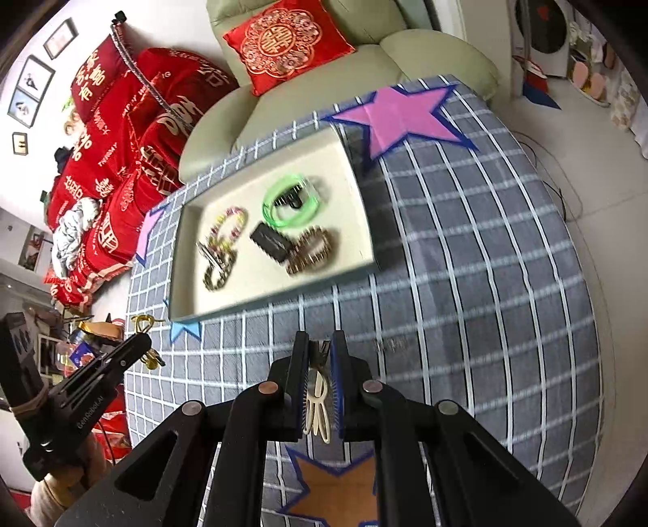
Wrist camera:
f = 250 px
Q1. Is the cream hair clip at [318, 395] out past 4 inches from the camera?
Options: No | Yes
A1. Yes

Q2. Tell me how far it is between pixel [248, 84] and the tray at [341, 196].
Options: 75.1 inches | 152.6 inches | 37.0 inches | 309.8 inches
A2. 37.0 inches

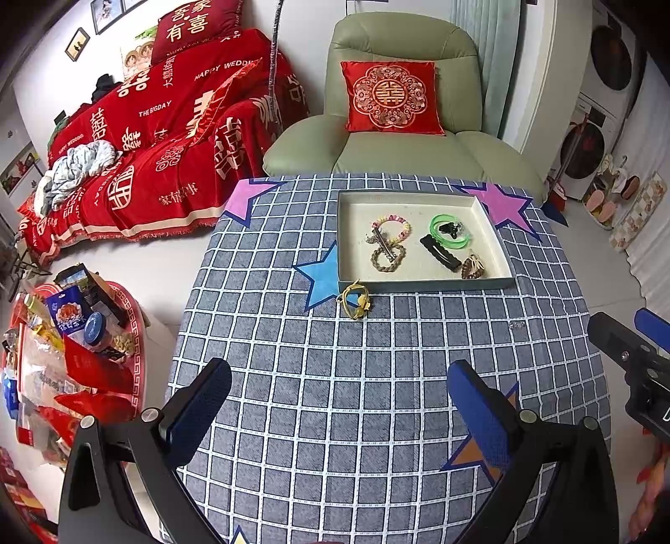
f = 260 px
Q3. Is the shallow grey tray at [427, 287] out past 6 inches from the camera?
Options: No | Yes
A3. Yes

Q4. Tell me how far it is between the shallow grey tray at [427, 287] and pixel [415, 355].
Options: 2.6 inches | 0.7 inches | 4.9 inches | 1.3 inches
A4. 2.6 inches

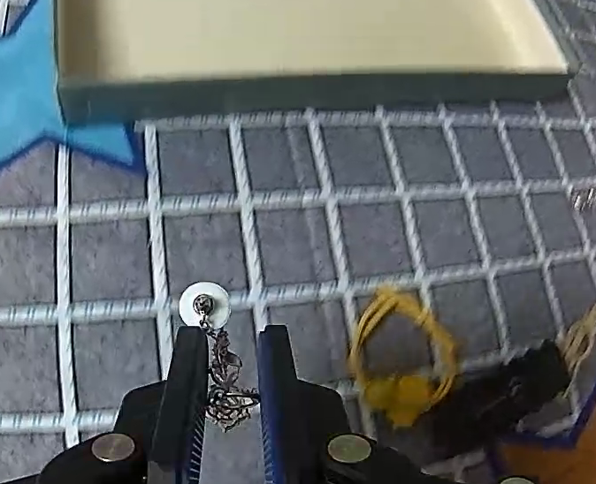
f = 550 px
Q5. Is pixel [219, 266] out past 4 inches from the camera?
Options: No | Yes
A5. Yes

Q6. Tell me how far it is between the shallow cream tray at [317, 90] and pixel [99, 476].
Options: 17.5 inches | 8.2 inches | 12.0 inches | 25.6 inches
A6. 8.2 inches

